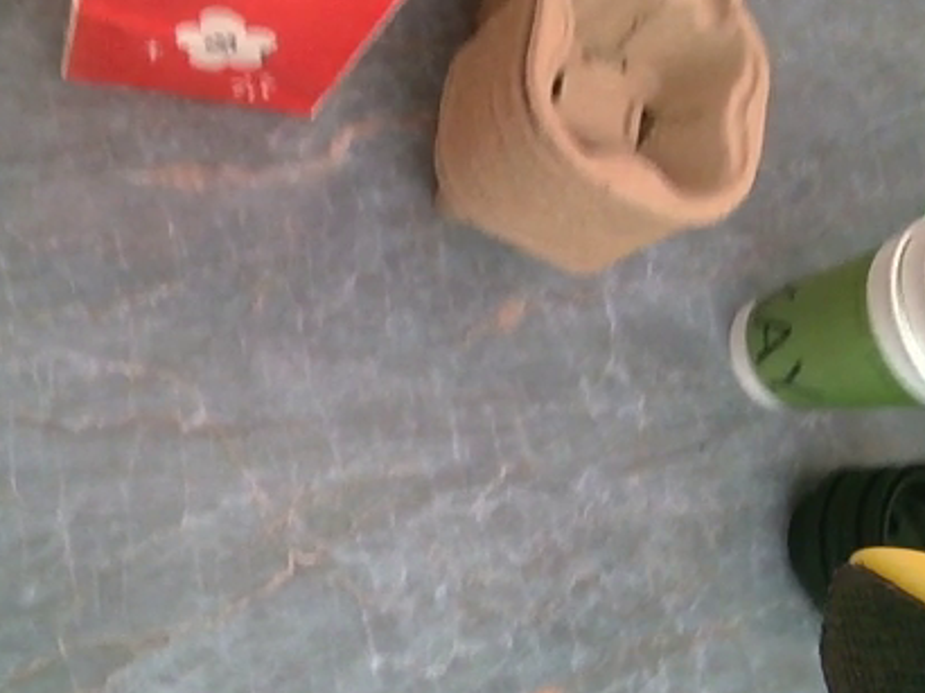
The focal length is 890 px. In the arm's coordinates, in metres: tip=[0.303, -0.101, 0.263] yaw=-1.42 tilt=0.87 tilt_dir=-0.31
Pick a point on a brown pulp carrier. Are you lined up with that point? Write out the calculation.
Brown pulp carrier: pixel (610, 55)
Spot straight below the gripper: (63, 556)
Gap right in the picture ≈ 0.193 m
Gap up in the picture ≈ 0.204 m
Picture right, in the arm's axes = (cos(yaw), sin(yaw)) = (cos(-1.42), sin(-1.42)) = (0.150, -0.989)
Picture up, in the arm's axes = (-sin(yaw), cos(yaw)) = (0.989, 0.150)
Move = gap right × picture right + gap up × picture up = 0.193 × (0.150, -0.989) + 0.204 × (0.989, 0.150) = (0.231, -0.160) m
Goal = tip + move = (0.303, -0.101) + (0.231, -0.160) = (0.534, -0.261) m
Length of the move = √(0.231² + (-0.160)²) = 0.281 m
Lined up (within 0.02 m)? 0.281 ≥ 0.02, so no
